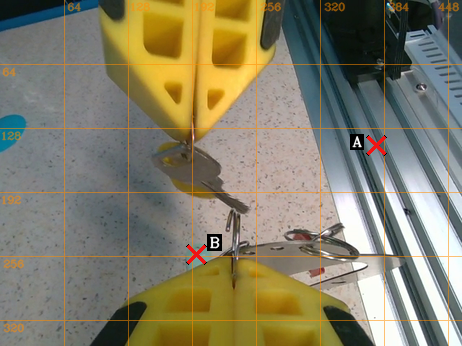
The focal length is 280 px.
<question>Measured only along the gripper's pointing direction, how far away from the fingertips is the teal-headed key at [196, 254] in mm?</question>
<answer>124 millimeters.</answer>
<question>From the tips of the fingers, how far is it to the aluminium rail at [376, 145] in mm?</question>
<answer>242 millimeters.</answer>
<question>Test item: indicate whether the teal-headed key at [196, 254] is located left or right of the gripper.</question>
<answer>Left.</answer>
